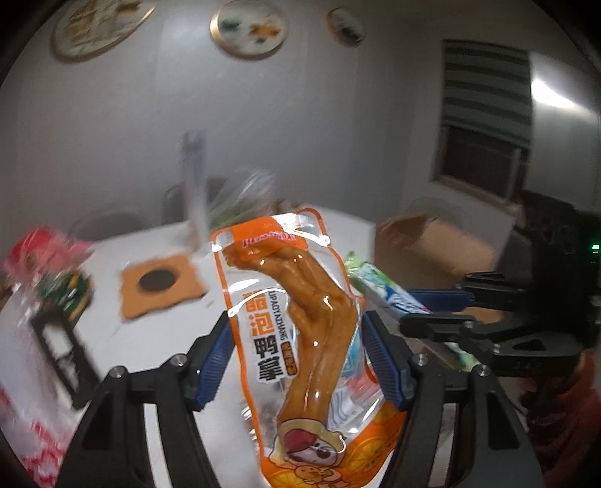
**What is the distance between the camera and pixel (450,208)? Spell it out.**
one hundred two centimetres

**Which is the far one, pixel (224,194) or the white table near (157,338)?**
pixel (224,194)

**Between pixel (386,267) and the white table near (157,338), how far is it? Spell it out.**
thirty-eight centimetres

